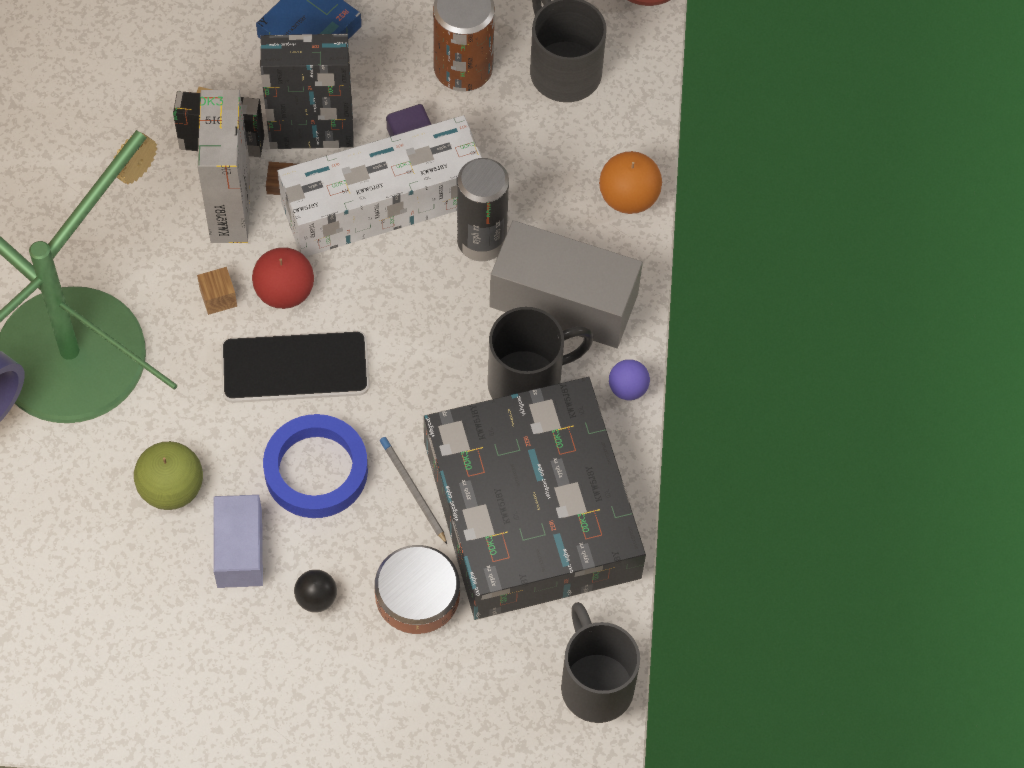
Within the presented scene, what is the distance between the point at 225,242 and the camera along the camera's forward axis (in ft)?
8.905

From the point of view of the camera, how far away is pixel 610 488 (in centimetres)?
252.9

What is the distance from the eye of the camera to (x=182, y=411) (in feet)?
8.621

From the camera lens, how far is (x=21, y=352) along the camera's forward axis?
2.638m

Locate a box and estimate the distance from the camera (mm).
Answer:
(307, 90), 2664 mm

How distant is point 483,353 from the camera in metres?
2.665

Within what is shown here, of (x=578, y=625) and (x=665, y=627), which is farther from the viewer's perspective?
(x=665, y=627)

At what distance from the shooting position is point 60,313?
2.545 meters

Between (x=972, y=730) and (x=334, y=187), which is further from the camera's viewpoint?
(x=972, y=730)

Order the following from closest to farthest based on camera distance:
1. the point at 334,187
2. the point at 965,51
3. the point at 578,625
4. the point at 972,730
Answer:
1. the point at 578,625
2. the point at 334,187
3. the point at 972,730
4. the point at 965,51

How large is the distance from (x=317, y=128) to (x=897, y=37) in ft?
4.635

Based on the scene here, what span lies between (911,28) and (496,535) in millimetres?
1662

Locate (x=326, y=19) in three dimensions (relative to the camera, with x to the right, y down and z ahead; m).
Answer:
(-0.206, -0.404, 2.810)

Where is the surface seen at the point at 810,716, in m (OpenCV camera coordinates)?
(0.399, 0.445, 3.391)

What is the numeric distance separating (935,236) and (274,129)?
4.338 ft

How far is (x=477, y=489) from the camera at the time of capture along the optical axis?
252.5 cm

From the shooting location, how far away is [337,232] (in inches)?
105.82

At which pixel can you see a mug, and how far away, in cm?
(567, 49), 282.9 cm

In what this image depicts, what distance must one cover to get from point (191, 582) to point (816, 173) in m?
1.530
